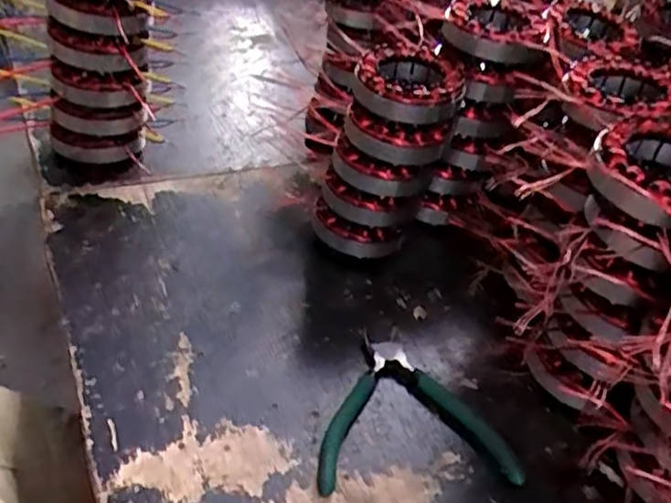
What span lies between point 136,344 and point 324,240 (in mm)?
188

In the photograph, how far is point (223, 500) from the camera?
393 mm

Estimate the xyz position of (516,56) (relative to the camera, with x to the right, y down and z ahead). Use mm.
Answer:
(149, -160, 544)

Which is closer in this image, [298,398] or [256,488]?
[256,488]

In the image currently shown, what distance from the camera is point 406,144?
51.9cm

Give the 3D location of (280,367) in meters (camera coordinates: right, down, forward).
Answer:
(-0.040, 0.084, 0.484)

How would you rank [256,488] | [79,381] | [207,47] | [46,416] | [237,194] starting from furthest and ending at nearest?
1. [207,47]
2. [237,194]
3. [46,416]
4. [79,381]
5. [256,488]

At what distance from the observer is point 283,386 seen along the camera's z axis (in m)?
0.47

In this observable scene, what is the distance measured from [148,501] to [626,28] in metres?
0.54

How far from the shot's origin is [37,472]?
490 mm

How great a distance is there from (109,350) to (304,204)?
227 mm

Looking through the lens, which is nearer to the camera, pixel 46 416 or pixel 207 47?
pixel 46 416

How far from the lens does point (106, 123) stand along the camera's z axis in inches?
24.29

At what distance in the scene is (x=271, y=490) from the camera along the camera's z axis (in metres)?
0.40

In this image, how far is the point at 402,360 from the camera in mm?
494

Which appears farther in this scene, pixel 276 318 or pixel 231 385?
pixel 276 318

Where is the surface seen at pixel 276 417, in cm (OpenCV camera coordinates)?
(-4.0, 11.2, 44.6)

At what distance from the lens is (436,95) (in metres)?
0.50

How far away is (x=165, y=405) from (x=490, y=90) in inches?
14.20

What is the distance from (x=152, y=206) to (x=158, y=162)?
81mm

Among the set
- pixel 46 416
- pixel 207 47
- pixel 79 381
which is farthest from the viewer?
pixel 207 47

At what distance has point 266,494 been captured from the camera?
40.0 centimetres

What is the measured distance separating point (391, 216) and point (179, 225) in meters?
0.19
